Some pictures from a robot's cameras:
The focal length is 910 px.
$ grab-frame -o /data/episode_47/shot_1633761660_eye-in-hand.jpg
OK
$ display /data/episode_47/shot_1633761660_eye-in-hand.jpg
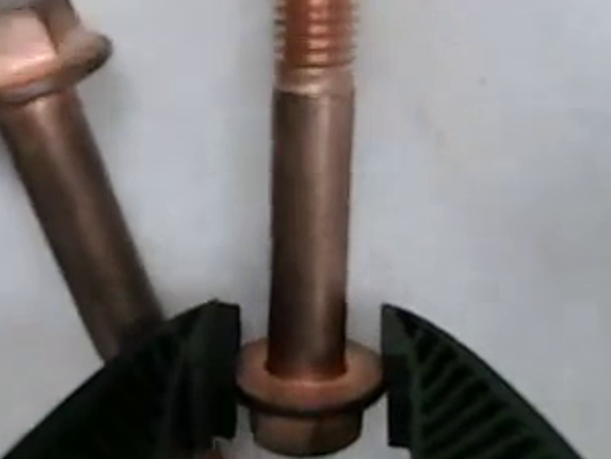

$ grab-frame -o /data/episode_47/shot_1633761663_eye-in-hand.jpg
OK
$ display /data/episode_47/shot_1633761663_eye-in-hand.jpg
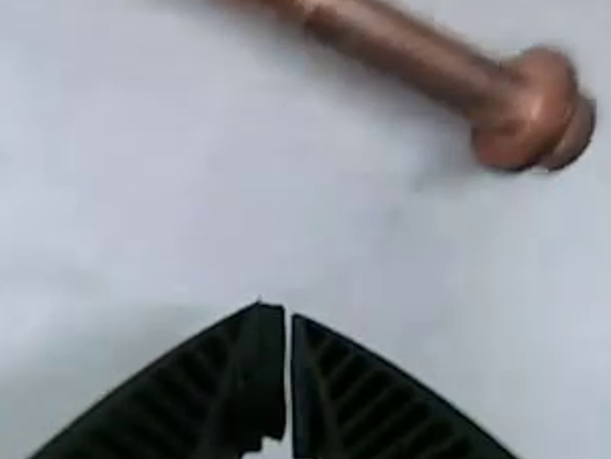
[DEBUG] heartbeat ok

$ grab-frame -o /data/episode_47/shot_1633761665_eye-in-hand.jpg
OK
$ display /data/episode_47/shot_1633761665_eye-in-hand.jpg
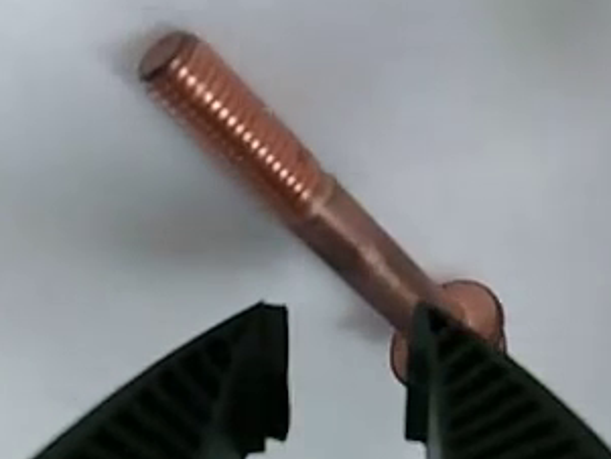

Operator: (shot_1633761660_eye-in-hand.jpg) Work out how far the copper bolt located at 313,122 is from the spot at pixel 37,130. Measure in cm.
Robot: 3.7 centimeters
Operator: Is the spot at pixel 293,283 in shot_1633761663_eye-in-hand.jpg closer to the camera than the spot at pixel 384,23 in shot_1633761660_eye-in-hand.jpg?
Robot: no
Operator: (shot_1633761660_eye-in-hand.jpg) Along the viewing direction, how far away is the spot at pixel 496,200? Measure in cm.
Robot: 13.0 centimeters
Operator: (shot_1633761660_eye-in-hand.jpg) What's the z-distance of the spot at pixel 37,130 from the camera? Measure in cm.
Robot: 12.2 centimeters
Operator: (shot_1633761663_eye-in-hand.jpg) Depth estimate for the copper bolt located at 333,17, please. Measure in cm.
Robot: 13.6 centimeters
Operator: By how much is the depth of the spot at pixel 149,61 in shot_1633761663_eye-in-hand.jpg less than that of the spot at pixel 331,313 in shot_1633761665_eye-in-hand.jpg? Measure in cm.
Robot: 3.2 centimeters
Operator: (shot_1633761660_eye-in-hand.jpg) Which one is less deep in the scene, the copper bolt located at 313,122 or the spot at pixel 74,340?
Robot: the copper bolt located at 313,122
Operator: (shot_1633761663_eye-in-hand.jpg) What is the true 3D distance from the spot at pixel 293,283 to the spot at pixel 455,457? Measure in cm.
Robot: 6.5 centimeters
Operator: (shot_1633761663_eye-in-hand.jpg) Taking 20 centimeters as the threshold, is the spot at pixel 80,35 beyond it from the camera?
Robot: no
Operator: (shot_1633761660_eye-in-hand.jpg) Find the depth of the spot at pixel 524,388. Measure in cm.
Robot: 14.1 centimeters
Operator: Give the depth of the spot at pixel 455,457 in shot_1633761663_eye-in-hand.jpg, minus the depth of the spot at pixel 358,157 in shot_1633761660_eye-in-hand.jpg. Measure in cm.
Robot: -2.7 centimeters
